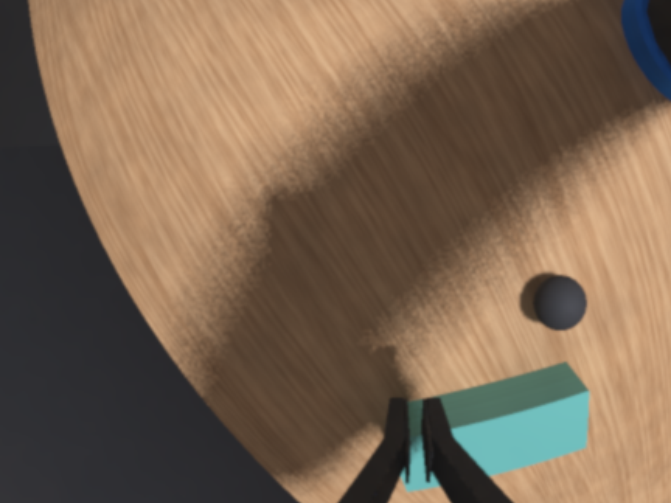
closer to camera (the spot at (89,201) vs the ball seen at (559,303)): The ball seen at (559,303).
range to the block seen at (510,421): 0.15m.
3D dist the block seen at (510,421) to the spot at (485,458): 0.03m.
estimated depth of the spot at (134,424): 0.45m.
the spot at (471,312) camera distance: 0.18m.
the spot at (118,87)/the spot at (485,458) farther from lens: The spot at (118,87).
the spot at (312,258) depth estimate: 0.19m.
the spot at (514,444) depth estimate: 0.15m.
